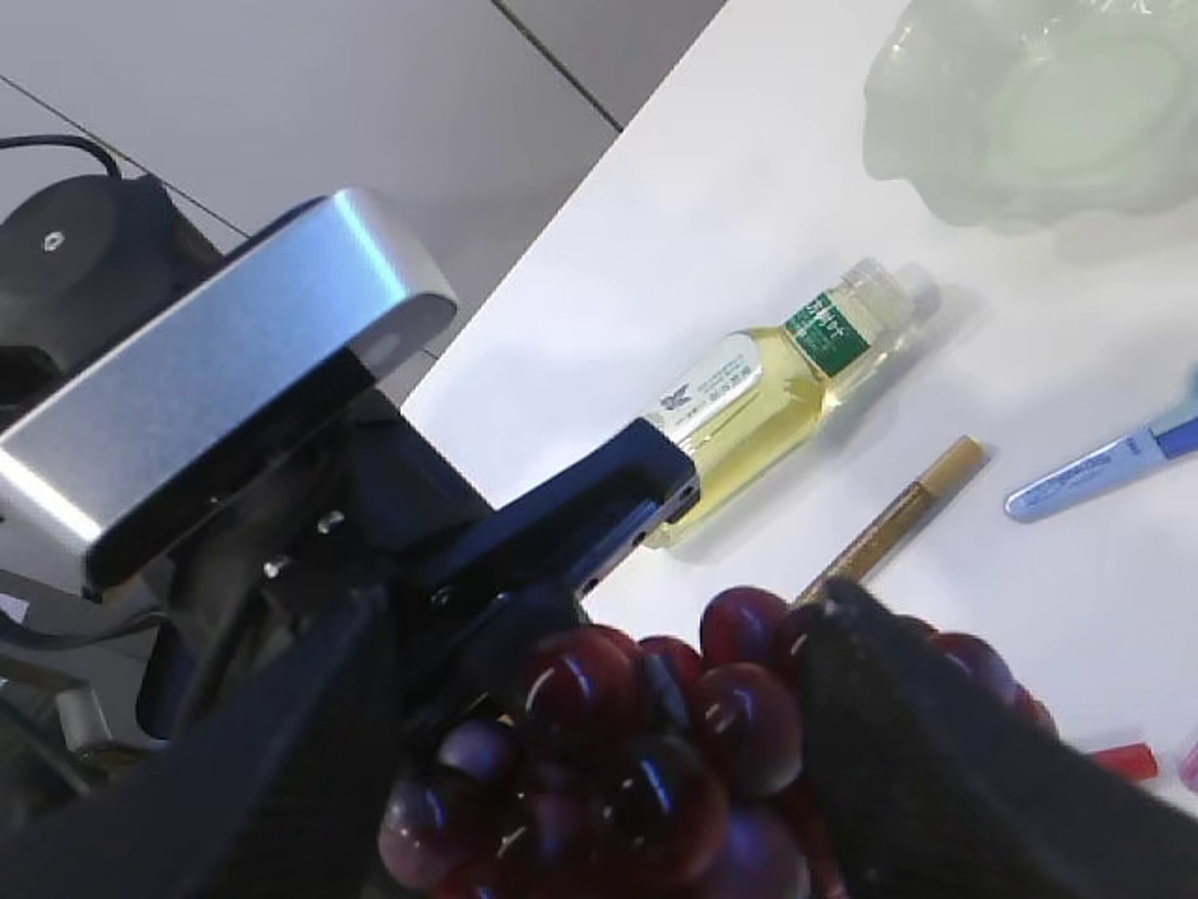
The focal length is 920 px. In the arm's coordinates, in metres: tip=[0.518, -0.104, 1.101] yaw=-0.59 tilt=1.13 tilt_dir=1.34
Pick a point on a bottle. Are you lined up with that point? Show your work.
Bottle: pixel (787, 384)
Spot straight below the gripper: (1112, 868)
Offset right in the picture ≈ -0.085 m
Offset up in the picture ≈ 0.242 m
Picture right, in the arm's axes = (cos(yaw), sin(yaw)) = (cos(-0.59), sin(-0.59)) = (0.831, -0.556)
Picture up, in the arm's axes = (-sin(yaw), cos(yaw)) = (0.556, 0.831)
Move = offset right × picture right + offset up × picture up = -0.085 × (0.831, -0.556) + 0.242 × (0.556, 0.831) = (0.064, 0.248) m
Goal = tip + move = (0.518, -0.104) + (0.064, 0.248) = (0.582, 0.144) m
Length of the move = √(0.064² + 0.248²) = 0.256 m
Lined up (within 0.02 m)? 0.256 ≥ 0.02, so no
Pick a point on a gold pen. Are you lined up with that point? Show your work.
Gold pen: pixel (899, 515)
Spot straight below the gripper: (1112, 868)
Offset right in the picture ≈ -0.048 m
Offset up in the picture ≈ 0.160 m
Picture right, in the arm's axes = (cos(yaw), sin(yaw)) = (cos(-0.59), sin(-0.59)) = (0.831, -0.556)
Picture up, in the arm's axes = (-sin(yaw), cos(yaw)) = (0.556, 0.831)
Move = offset right × picture right + offset up × picture up = -0.048 × (0.831, -0.556) + 0.160 × (0.556, 0.831) = (0.049, 0.160) m
Goal = tip + move = (0.518, -0.104) + (0.049, 0.160) = (0.567, 0.056) m
Length of the move = √(0.049² + 0.160²) = 0.167 m
Lined up (within 0.02 m)? 0.167 ≥ 0.02, so no
